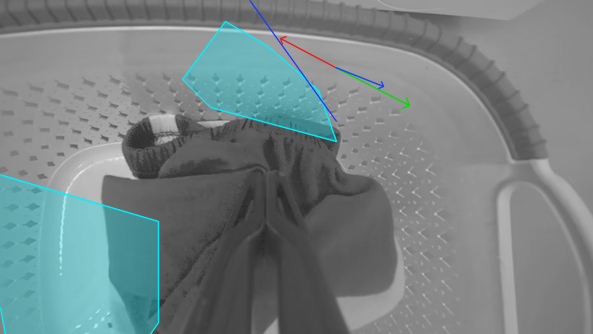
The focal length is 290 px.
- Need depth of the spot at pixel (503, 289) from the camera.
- Approximately 14.5 cm
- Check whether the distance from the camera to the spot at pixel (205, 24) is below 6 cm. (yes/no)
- No
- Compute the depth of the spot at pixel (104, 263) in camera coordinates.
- Approximately 22.8 cm
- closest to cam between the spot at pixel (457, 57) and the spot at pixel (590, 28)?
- The spot at pixel (457, 57)
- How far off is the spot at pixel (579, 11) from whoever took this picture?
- Approximately 34.0 cm
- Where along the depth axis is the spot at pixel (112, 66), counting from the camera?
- Approximately 13.3 cm
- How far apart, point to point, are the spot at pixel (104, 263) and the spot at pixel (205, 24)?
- Approximately 21.5 cm
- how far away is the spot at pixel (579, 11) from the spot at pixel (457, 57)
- Approximately 35.6 cm
